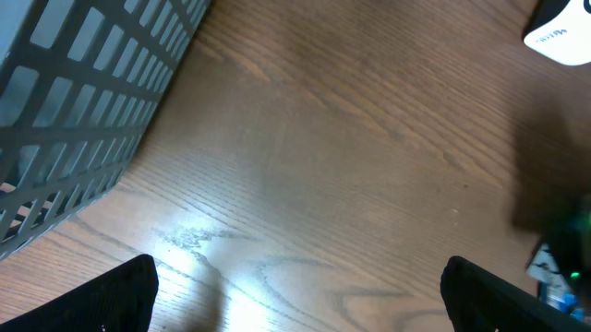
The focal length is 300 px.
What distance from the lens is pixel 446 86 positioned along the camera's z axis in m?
0.386

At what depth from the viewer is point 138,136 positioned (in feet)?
1.010

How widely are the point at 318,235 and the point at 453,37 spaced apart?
30.8 centimetres

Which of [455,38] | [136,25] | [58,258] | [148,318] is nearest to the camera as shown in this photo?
[148,318]

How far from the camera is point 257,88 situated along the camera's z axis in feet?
1.174

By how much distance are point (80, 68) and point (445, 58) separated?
390 millimetres

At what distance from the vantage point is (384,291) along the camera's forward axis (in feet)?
1.320

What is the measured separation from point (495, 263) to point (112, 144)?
1.609 ft

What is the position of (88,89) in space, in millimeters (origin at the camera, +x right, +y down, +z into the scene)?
(-117, -43, 165)

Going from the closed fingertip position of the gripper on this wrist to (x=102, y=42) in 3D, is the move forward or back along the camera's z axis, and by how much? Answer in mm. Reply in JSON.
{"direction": "forward", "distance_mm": 57}

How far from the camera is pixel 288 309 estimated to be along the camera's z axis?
0.389 meters

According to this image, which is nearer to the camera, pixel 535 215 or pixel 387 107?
pixel 387 107

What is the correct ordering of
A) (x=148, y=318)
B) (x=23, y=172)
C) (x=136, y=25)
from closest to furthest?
(x=148, y=318)
(x=23, y=172)
(x=136, y=25)

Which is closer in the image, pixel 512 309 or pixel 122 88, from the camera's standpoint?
pixel 512 309

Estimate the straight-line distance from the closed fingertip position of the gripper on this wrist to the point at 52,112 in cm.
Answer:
13.9

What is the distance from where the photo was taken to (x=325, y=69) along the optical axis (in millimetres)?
365

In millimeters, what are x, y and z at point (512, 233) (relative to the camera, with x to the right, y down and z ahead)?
(301, 94, 417)

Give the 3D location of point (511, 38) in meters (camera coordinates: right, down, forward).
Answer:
(0.281, -0.169, 0.390)

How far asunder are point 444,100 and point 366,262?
235 millimetres

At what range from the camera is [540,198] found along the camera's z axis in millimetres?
418

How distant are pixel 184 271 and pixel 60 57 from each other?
0.301 m

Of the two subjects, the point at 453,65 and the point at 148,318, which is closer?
the point at 148,318

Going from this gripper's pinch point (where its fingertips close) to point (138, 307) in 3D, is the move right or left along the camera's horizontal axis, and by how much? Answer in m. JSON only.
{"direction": "left", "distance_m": 0.047}

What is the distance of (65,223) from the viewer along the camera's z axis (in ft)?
1.136

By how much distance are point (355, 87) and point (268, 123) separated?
0.116m

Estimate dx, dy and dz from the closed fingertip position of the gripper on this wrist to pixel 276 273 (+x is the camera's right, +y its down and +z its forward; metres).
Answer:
(-0.026, 0.103, 0.287)

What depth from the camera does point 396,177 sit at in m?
0.389
